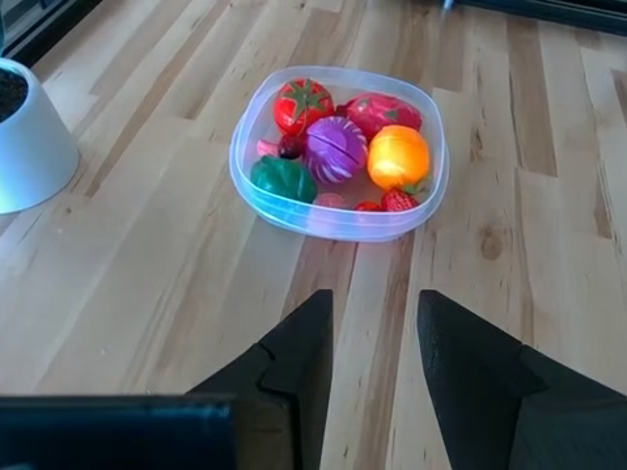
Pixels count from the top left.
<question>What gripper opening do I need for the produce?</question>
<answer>4.9 centimeters.</answer>
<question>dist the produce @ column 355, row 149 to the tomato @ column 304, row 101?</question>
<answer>6.5 centimeters.</answer>
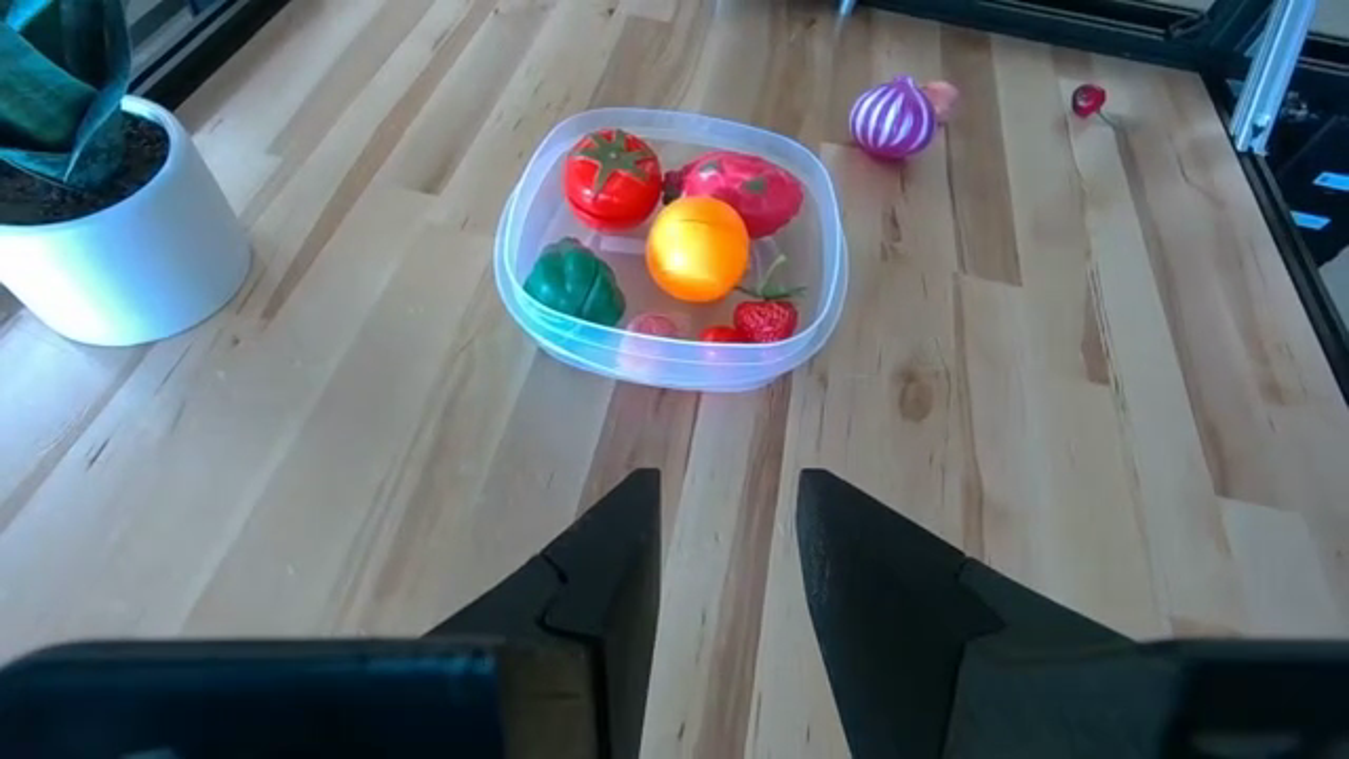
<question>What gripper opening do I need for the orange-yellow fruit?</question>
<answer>5.1 centimeters.</answer>
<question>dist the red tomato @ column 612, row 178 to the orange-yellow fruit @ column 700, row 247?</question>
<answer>6.5 centimeters.</answer>
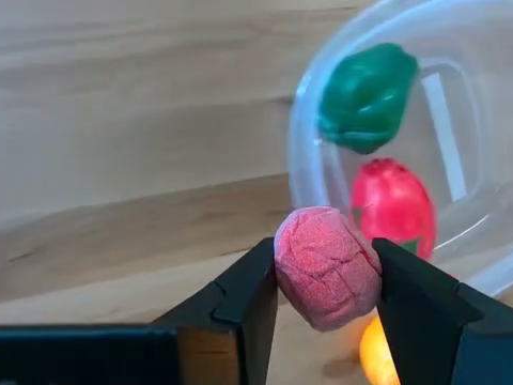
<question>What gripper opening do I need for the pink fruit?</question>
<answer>3.2 centimeters.</answer>
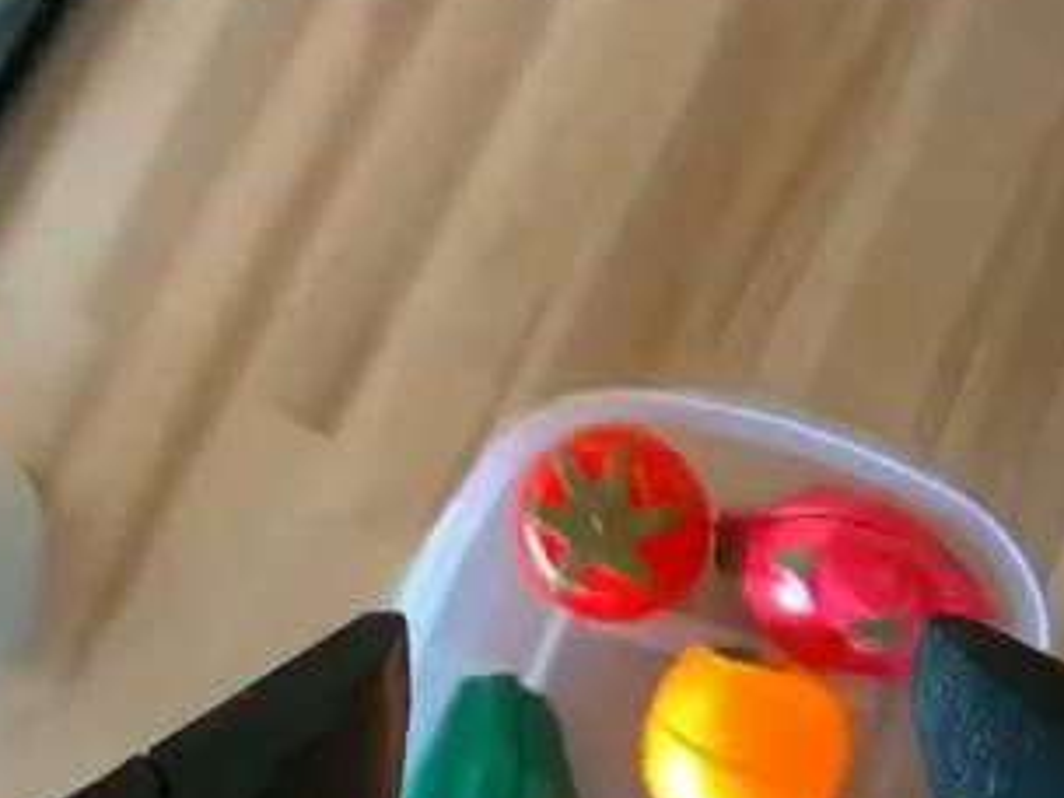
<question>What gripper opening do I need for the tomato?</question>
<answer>5.0 centimeters.</answer>
